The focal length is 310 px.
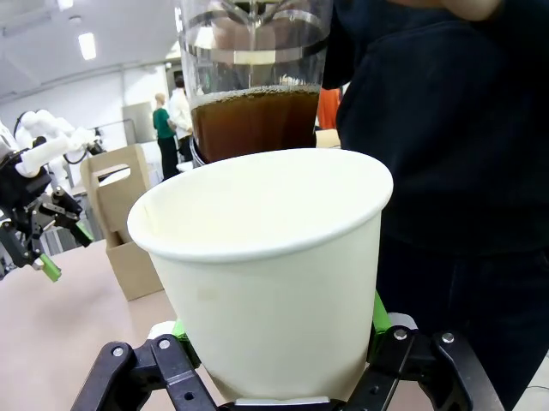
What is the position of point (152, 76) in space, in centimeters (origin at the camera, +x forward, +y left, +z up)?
(563.1, 249.9, 276.8)

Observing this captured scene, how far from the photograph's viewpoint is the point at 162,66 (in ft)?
18.661

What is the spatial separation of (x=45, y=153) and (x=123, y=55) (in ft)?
17.750

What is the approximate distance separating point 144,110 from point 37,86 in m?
2.356

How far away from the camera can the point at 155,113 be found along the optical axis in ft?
14.135

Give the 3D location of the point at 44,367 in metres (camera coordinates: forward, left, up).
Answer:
(0.290, 0.302, -0.204)

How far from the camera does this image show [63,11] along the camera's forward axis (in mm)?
2102

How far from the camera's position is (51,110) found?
476.8 cm

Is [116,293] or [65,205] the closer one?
[65,205]

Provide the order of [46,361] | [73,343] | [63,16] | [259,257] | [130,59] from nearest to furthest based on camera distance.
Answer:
[259,257]
[46,361]
[73,343]
[63,16]
[130,59]

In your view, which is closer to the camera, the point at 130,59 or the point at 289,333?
the point at 289,333

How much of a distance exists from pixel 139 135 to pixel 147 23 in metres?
2.849

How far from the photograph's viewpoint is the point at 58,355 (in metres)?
0.316

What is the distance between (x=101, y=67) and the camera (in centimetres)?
480.6

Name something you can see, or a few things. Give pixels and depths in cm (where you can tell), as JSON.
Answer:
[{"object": "drink", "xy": [255, 120]}, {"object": "cup", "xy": [267, 283], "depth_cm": 7.1}]

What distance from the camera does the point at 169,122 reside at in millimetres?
4126

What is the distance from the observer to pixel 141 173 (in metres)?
0.492
